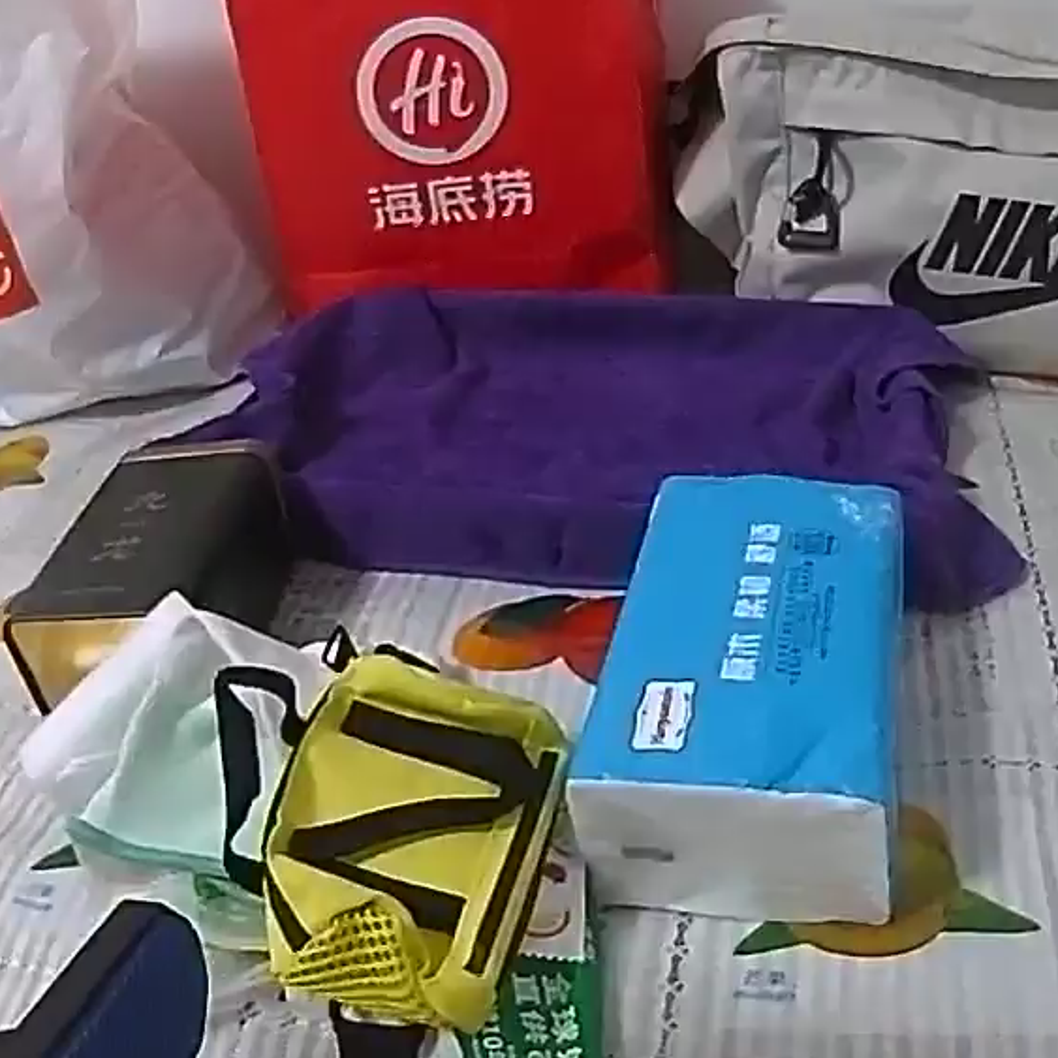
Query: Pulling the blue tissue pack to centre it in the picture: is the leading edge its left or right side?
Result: Left.
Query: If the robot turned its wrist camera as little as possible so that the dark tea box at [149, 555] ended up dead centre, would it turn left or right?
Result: Left.
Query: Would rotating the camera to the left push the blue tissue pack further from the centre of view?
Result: Yes.
